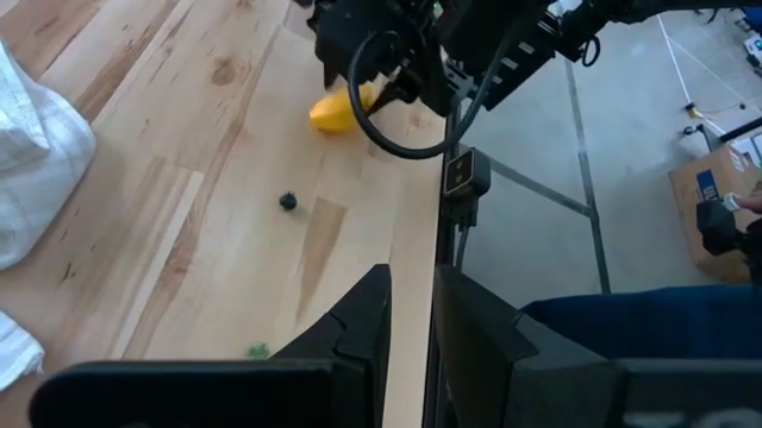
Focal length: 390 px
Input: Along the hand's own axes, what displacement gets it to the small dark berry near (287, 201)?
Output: left by 0.094 meters / down by 0.046 meters / forward by 0.222 meters
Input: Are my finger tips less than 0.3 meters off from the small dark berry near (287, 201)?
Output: yes
